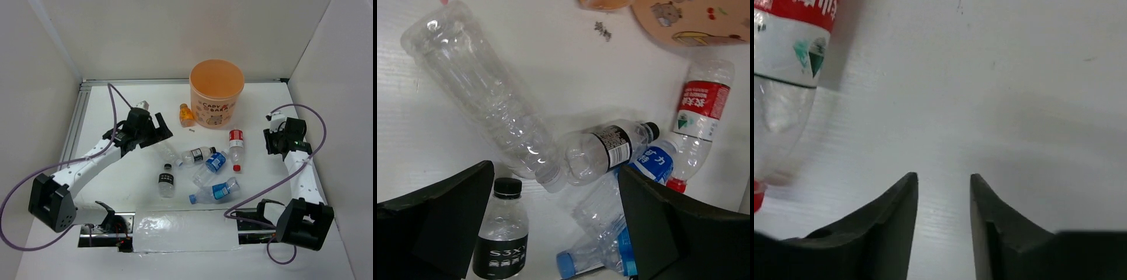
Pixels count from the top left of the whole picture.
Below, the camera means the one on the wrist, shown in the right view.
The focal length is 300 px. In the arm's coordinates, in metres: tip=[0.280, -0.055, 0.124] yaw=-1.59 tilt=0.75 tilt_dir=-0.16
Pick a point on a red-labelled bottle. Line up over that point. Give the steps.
Red-labelled bottle: pixel (768, 60)
Spot straight below the gripper: (932, 147)
Error right in the picture ≈ -0.100 m
Error up in the picture ≈ 0.063 m
Picture right, in the arm's axes = (cos(yaw), sin(yaw)) = (cos(-1.59), sin(-1.59)) = (-0.019, -1.000)
Picture up, in the arm's axes = (-sin(yaw), cos(yaw)) = (1.000, -0.019)
Move = error right × picture right + error up × picture up = -0.100 × (-0.019, -1.000) + 0.063 × (1.000, -0.019) = (0.065, 0.099) m
Goal = tip + move = (0.280, -0.055) + (0.065, 0.099) = (0.345, 0.044) m
Length of the move = √(0.065² + 0.099²) = 0.118 m
Lined up already (within 0.02 m)? 0.118 ≥ 0.02, so no
